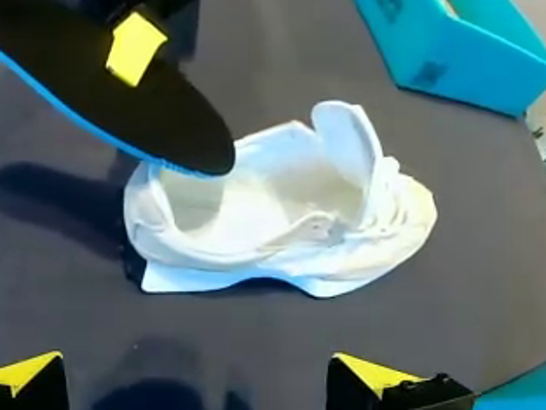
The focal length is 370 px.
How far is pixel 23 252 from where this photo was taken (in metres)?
0.269

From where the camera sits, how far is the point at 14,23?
0.440 ft

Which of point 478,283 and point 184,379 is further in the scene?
point 478,283

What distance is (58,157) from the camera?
12.40 inches

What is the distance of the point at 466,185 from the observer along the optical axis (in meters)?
0.445

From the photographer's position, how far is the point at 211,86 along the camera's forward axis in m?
0.399

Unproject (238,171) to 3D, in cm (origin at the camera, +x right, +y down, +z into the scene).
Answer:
(-2.5, -2.4, 26.8)

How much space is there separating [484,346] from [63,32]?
1.582ft

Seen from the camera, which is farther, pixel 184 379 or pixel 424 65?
pixel 424 65

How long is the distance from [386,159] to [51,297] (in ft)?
0.991

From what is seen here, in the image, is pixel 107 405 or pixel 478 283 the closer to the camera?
pixel 107 405

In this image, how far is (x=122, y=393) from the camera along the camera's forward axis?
0.247 metres

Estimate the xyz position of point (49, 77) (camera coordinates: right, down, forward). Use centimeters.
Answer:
(-10.2, -6.3, 14.2)

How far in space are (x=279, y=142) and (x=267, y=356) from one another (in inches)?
6.89

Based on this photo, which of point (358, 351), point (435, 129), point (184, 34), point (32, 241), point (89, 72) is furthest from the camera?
point (435, 129)

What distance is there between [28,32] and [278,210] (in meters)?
0.204

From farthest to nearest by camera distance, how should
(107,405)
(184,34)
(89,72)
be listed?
(184,34), (107,405), (89,72)

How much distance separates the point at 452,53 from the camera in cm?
42.5

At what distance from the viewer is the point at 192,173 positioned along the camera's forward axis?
0.204 meters

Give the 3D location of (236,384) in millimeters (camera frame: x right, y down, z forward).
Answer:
(-25, 147, 275)

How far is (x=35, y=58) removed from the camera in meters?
0.139

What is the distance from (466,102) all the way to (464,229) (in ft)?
0.768

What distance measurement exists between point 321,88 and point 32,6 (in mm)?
352
